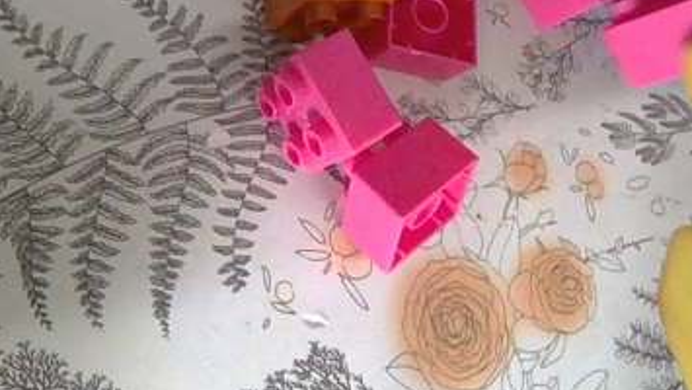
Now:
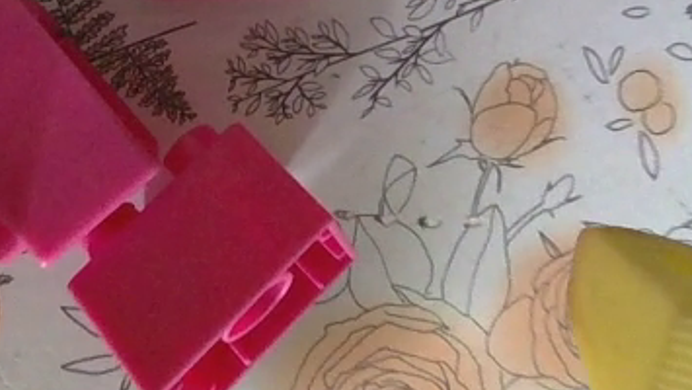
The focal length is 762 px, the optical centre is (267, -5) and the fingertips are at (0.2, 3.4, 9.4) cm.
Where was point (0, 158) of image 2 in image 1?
[339, 99]
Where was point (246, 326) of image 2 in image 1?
[418, 223]
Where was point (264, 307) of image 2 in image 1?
[426, 213]
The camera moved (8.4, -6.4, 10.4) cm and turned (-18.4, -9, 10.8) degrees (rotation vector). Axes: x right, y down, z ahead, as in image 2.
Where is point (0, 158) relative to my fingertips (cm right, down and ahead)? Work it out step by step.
Match in image 1: (339, 99)
Lens distortion: small
With the camera's turn undone = (339, 99) rotated by (18.4, 9, -10.8) degrees = (460, -176)
Parallax in x = 460 - 0 = 460 px
Pixels from centre = 460 - 267 = 193 px
Depth = (focal length × move right - pixels from centre × move ahead) / parallax = (762 × 8.4 - 193 × 10.4) / 460 = (6400.8 - 2007.2) / 460 = 4393.6 / 460 = 9.6 cm
Right of the camera = (x - centre x) × depth / focal length = (0 - 267) × 9.6 / 762 = -3.4 cm
Down from the camera = (y - centre y) × depth / focal length = (158 - (-5)) × 9.6 / 762 = 2.1 cm
From the fingertips = (right, down, depth) - fingertips = (-3.4, 2.1, 9.6) - (0.2, 3.4, 9.4) = (-3.6, -1.3, 0.2) cm
Between the fingers? maybe
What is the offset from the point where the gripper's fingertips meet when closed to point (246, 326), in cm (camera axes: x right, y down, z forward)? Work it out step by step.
Match in image 1: (418, 223)
Lens distortion: small
With the camera's turn undone = (418, 223) rotated by (18.4, 9, -10.8) degrees = (558, -66)
Parallax in y = -66 - 326 = -392 px
Pixels from centre = -66 - (-5) = -61 px
Depth = (focal length × move down - pixels from centre × move ahead) / parallax = (762 × (-6.4) - (-61) × 10.4) / (-392) = (-4876.8 - (-634.4)) / (-392) = -4242.4 / (-392) = 10.8 cm
Right of the camera = (x - centre x) × depth / focal length = (246 - 267) × 10.8 / 762 = -0.3 cm
Down from the camera = (y - centre y) × depth / focal length = (326 - (-5)) × 10.8 / 762 = 4.7 cm
From the fingertips = (right, down, depth) - fingertips = (-0.3, 4.7, 10.8) - (0.2, 3.4, 9.4) = (-0.5, 1.3, 1.4) cm
Between the fingers? maybe
